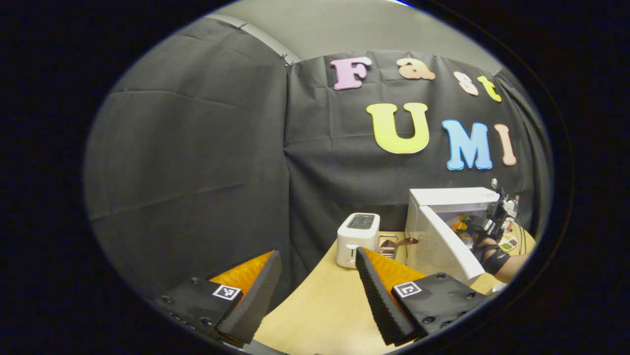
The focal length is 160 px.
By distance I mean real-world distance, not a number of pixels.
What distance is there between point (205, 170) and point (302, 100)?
0.779 meters

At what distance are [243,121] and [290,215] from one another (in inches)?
26.90

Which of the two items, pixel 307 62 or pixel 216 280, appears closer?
pixel 216 280

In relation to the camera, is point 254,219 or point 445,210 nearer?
point 445,210

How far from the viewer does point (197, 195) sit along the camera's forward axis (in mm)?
445

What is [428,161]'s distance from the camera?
67.1cm

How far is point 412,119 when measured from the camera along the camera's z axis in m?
0.689

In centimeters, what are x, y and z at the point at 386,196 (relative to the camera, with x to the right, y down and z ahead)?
(36.9, 9.9, 76.1)

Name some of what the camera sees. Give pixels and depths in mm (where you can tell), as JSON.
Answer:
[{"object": "microwave oven", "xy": [443, 197], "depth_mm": 444}, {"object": "wooden table", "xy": [325, 305]}, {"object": "small wire rack", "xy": [389, 245]}, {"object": "white toaster", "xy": [358, 239], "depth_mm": 458}]

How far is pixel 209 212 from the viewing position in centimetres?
48.0

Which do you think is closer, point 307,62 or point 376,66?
point 376,66

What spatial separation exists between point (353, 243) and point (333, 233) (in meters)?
0.436

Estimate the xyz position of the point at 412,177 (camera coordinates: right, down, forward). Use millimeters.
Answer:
(499, -18, 709)

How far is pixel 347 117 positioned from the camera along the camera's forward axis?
821 mm

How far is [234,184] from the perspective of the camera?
598 mm

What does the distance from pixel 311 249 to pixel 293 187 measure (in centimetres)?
49.2

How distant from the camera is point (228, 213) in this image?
55.6 centimetres

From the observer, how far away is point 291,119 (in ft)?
3.072
